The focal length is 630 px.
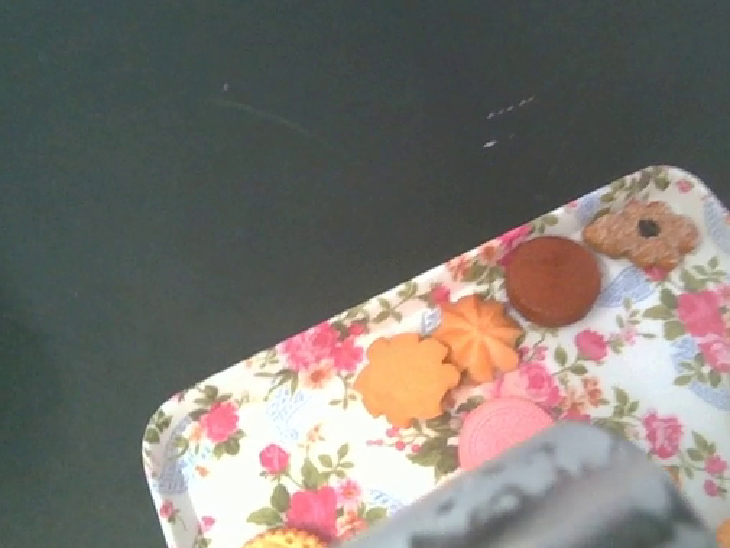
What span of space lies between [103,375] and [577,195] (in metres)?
0.255

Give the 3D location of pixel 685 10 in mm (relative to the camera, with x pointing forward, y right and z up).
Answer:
(377, 204, 167)

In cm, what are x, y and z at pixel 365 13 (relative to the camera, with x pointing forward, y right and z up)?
(40.1, 0.1, 16.7)

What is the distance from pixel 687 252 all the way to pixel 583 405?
0.321 ft

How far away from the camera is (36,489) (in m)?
0.290

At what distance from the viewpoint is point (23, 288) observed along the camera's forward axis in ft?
1.103

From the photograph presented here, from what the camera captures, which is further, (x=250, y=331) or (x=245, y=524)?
(x=250, y=331)

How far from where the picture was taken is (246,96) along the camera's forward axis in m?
0.379

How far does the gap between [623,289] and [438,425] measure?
0.113 meters

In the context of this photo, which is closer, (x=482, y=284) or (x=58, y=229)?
(x=482, y=284)

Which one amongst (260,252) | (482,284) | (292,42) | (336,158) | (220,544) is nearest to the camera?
(220,544)

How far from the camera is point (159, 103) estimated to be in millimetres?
383

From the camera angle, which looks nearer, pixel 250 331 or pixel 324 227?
pixel 250 331

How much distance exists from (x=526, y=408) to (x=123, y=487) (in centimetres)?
18.1

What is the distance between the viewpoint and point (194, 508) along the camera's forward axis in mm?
277

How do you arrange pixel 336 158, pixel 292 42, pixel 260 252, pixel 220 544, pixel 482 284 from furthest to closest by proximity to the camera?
pixel 292 42 → pixel 336 158 → pixel 260 252 → pixel 482 284 → pixel 220 544

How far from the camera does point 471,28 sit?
38.7cm

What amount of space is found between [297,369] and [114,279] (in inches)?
4.36

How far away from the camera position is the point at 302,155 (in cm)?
35.6

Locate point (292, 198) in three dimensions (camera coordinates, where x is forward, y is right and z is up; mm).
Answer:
(344, -38, 41)

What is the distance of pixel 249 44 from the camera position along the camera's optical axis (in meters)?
0.399

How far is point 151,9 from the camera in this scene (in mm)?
421
